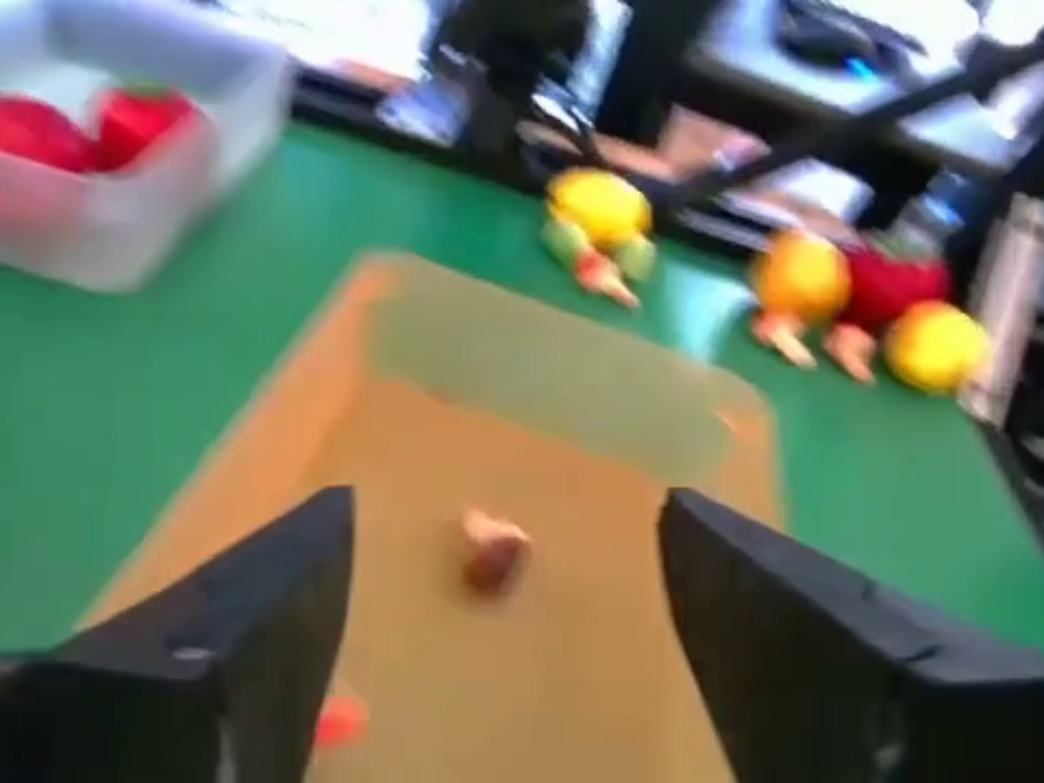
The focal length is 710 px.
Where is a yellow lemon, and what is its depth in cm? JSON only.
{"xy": [934, 340], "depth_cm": 45.4}
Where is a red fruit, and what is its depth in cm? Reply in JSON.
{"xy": [897, 283], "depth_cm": 47.3}
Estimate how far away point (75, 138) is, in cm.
35.3
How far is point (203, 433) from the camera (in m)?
0.308
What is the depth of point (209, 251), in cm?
39.9
